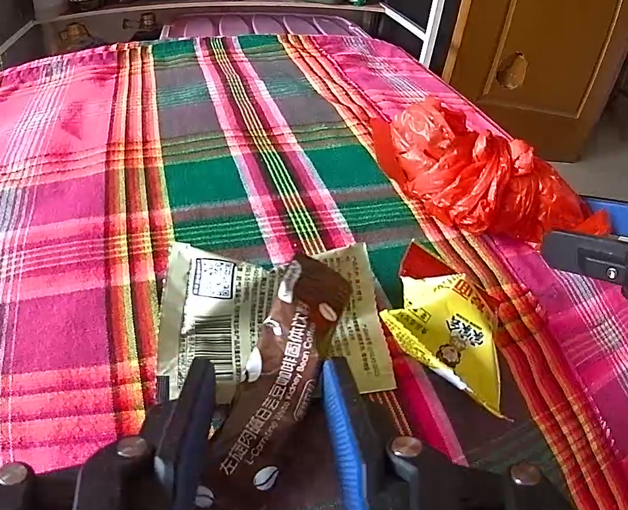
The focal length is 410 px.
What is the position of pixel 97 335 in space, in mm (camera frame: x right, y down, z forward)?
(-76, 29, 127)

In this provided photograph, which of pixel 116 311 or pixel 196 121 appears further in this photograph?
pixel 196 121

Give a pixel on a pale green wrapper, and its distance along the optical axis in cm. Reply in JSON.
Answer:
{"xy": [220, 311], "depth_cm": 13.4}

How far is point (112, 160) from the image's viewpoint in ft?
0.630

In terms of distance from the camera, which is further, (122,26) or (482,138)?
(122,26)

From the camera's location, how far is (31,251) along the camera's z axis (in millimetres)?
145

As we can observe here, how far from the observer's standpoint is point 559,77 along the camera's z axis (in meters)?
1.059

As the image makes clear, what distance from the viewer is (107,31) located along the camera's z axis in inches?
35.98

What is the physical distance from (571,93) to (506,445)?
1.443 m

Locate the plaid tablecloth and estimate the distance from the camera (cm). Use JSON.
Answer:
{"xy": [8, 220], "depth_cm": 15.5}

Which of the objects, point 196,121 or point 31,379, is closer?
point 31,379

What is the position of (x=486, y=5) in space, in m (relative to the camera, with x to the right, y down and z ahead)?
(0.468, -0.643, 0.843)

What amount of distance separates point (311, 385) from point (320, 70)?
0.849 feet

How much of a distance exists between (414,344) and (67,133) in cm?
22.4

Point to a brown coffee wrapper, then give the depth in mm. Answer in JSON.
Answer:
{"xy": [272, 404], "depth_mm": 108}

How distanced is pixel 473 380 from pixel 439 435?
0.074 ft

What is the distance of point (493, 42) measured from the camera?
0.932 meters

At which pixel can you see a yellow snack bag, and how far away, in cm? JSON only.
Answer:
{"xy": [450, 338], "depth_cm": 12.2}

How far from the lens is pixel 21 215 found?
15.9 centimetres

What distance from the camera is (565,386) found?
0.458 feet

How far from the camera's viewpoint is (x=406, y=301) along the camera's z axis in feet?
0.461
